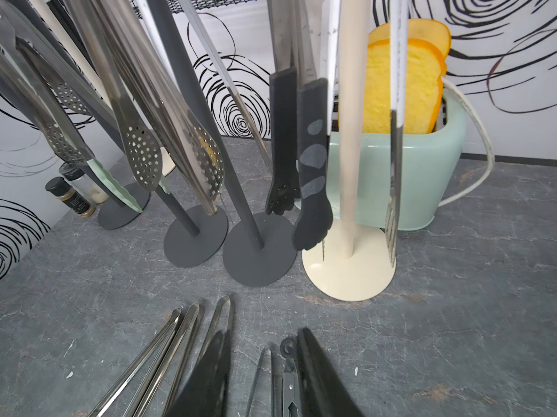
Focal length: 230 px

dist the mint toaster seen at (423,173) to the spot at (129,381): 48.6 centimetres
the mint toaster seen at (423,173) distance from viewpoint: 29.2 centimetres
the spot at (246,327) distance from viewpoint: 34.9 centimetres
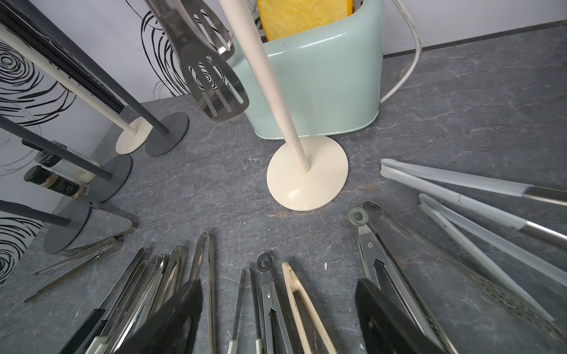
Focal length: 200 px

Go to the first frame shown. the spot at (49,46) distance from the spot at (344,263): 42.1 centimetres
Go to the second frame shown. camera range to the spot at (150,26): 50.0 centimetres
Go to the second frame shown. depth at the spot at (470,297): 20.4 centimetres
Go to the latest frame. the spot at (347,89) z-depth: 26.5 centimetres
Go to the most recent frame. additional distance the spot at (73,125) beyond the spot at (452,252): 42.9 centimetres
